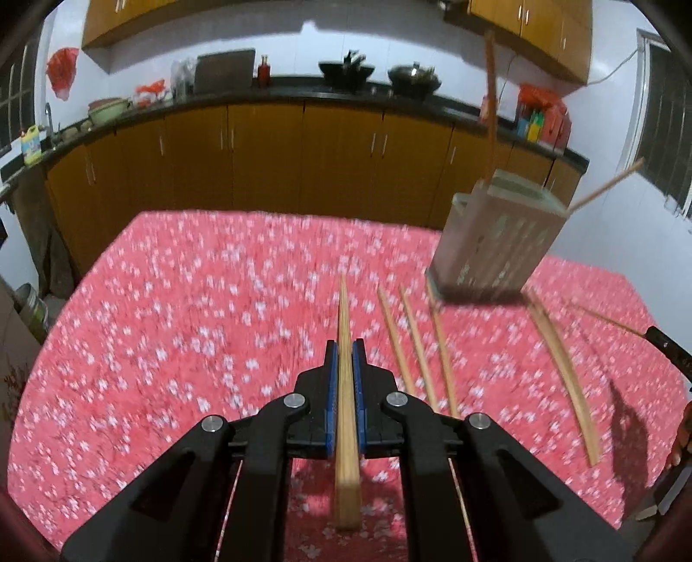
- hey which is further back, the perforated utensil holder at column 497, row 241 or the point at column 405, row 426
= perforated utensil holder at column 497, row 241
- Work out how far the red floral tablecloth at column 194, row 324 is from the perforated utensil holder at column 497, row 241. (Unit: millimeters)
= 312
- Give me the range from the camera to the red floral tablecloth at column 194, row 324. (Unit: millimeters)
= 229
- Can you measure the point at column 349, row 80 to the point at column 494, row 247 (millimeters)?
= 1362
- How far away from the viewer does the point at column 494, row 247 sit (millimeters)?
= 245
